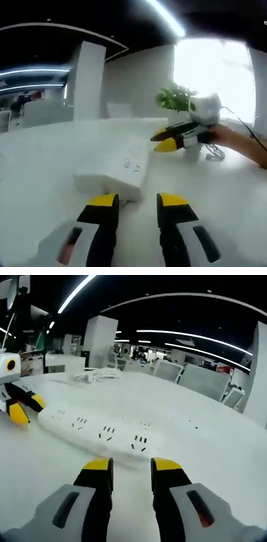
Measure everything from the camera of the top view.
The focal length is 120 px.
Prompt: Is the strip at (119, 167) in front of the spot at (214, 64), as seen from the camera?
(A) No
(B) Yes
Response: (B) Yes

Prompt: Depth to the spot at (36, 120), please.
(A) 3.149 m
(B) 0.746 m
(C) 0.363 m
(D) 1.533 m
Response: (B) 0.746 m

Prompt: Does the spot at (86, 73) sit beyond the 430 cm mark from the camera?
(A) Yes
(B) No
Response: (B) No

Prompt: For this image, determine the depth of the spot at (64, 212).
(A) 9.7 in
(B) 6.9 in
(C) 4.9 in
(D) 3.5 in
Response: (D) 3.5 in

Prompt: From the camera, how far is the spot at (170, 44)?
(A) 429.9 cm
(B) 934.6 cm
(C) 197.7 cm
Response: (C) 197.7 cm

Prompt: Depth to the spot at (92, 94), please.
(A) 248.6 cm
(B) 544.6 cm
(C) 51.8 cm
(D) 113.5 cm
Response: (A) 248.6 cm

